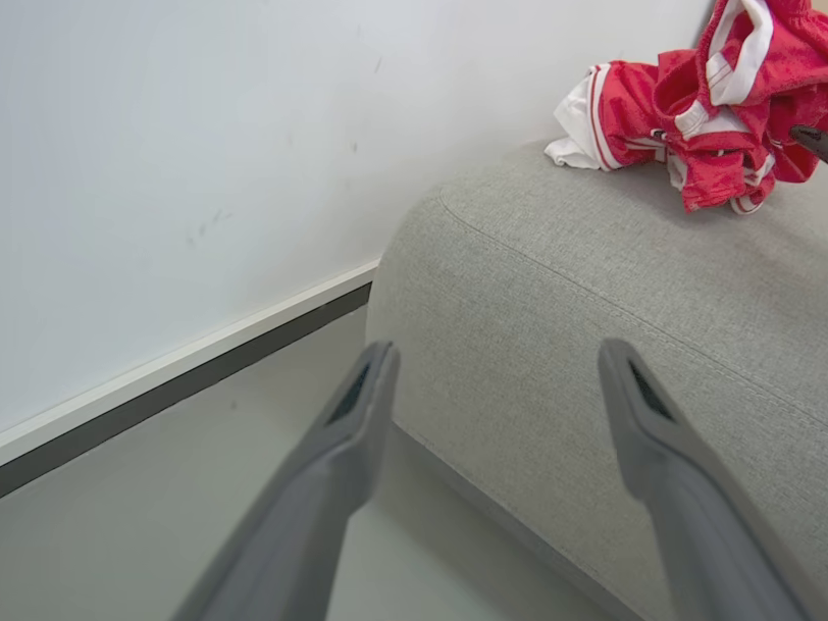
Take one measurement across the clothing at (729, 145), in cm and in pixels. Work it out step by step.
Real size ~ 13.9 cm
Edges: (669, 51), (763, 199)
Apparent size = sqrt((763 - 669)**2 + (199 - 51)**2) = 175 px
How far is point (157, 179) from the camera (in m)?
0.44
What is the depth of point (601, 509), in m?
0.36
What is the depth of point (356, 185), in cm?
65.7
